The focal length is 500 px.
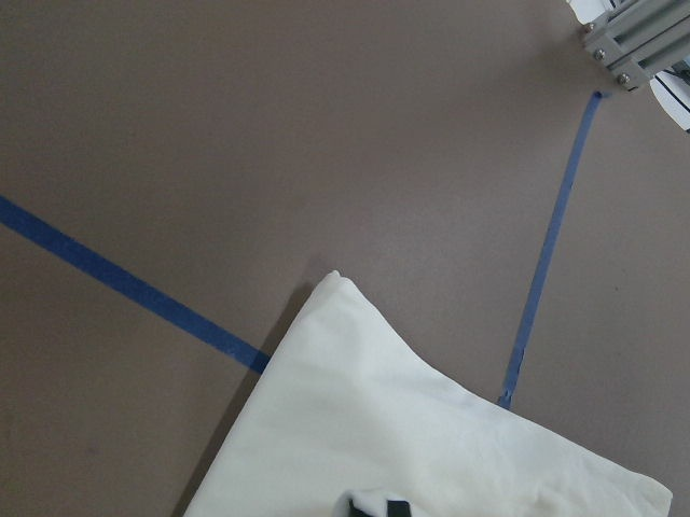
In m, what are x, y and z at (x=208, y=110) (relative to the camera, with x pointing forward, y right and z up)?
(0.274, -0.075, 0.083)

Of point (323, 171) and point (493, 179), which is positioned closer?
point (323, 171)

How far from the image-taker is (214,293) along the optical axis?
251 mm

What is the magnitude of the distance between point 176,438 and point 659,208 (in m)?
0.43

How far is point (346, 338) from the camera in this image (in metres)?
0.28

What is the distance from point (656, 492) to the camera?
13.79 inches

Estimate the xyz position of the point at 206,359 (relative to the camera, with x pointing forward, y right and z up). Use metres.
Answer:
(0.242, -0.067, -0.047)

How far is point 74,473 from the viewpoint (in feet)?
0.69

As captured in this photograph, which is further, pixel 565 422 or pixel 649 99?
pixel 649 99

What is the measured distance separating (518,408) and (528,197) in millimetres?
153

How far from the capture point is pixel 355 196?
30.3cm

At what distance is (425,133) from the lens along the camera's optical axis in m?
0.34

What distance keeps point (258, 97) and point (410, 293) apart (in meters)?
0.15

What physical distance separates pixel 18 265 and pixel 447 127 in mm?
270

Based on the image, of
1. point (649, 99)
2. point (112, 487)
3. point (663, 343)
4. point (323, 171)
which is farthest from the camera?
point (649, 99)

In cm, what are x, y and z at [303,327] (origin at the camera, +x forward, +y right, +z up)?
(26.4, -2.2, -3.5)

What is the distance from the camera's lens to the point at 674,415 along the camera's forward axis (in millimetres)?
389

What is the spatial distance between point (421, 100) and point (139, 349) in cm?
24.0

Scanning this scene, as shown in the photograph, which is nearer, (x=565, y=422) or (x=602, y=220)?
(x=565, y=422)

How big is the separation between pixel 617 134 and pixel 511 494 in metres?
0.32

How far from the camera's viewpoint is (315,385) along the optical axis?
0.26m

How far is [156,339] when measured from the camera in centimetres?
23.5

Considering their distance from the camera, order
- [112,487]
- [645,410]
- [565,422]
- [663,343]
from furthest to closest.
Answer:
1. [663,343]
2. [645,410]
3. [565,422]
4. [112,487]
